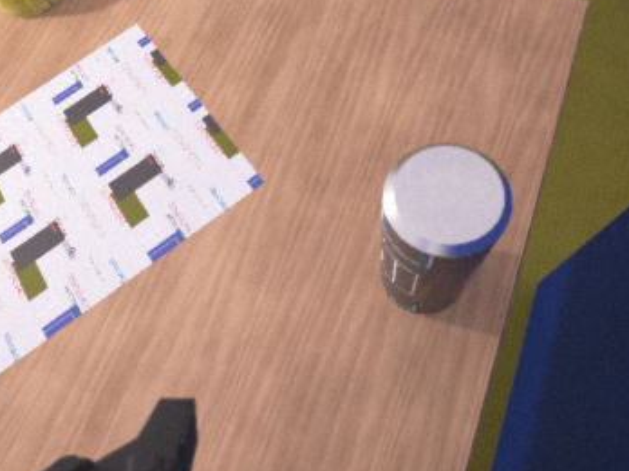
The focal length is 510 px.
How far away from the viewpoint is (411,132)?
0.377 meters

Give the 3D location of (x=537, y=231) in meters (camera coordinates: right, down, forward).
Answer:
(0.461, -0.011, 1.088)

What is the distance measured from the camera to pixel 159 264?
1.195 ft

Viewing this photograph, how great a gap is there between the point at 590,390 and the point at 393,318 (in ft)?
1.335

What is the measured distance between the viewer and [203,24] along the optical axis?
43.5cm

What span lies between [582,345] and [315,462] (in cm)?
50.8

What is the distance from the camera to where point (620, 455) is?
1.639 feet

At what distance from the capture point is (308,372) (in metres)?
0.329

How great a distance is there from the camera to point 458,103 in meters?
0.381

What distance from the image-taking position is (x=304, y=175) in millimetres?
375

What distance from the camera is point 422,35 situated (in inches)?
15.94

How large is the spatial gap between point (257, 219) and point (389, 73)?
0.513 feet

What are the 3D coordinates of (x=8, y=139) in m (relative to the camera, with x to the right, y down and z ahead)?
(-0.264, -0.083, 0.417)

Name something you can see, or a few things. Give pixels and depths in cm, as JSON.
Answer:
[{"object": "can", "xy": [440, 224], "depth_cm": 21.2}]
